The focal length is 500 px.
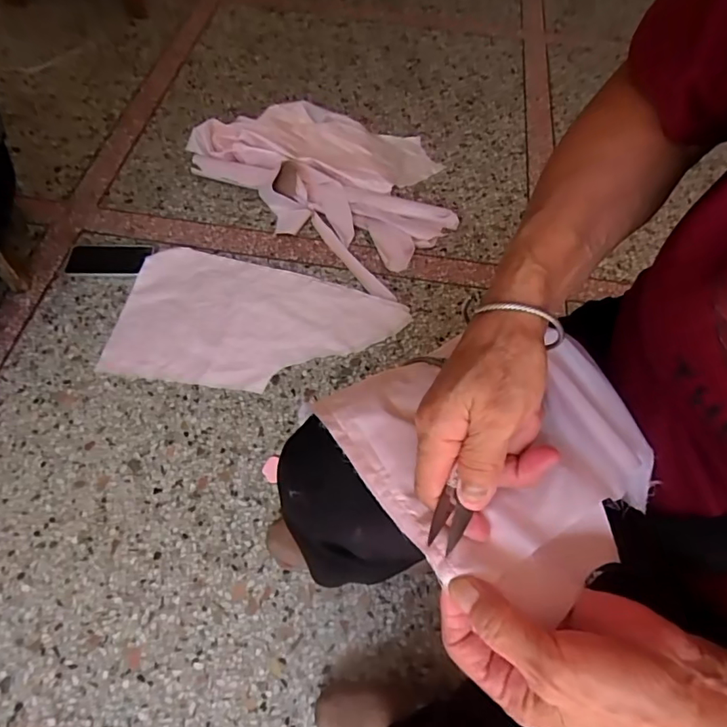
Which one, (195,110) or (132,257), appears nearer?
(132,257)

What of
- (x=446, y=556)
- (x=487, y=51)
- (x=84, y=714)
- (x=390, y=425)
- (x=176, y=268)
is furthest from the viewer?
(x=487, y=51)

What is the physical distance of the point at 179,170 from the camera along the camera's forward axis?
3.701ft

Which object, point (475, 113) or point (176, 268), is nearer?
point (176, 268)

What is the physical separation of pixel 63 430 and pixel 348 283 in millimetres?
560

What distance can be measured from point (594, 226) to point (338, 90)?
1.199 m

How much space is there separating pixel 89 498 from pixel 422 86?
126.4 cm

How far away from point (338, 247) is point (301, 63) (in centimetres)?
67.6

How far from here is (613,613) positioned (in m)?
0.269

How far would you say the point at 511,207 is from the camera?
112.5 centimetres

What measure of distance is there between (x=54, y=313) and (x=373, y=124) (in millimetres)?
831

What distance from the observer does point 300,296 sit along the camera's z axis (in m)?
0.975

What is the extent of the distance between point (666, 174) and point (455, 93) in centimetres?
116.7

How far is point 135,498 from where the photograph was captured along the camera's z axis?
30.09 inches

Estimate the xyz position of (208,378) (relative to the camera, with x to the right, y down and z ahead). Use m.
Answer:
(-0.270, 0.026, 0.872)

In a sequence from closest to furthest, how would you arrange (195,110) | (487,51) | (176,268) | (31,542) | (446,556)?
(446,556), (31,542), (176,268), (195,110), (487,51)

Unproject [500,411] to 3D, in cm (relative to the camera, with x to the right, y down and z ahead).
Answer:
(7.2, 2.5, 26.5)

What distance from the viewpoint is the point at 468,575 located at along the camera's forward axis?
280 mm

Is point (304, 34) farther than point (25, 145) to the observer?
Yes

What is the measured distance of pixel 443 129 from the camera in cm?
125.1

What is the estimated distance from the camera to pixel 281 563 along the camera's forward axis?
0.722 m

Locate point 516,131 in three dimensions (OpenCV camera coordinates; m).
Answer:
(0.384, -0.584, 1.263)

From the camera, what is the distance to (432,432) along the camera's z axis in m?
0.282
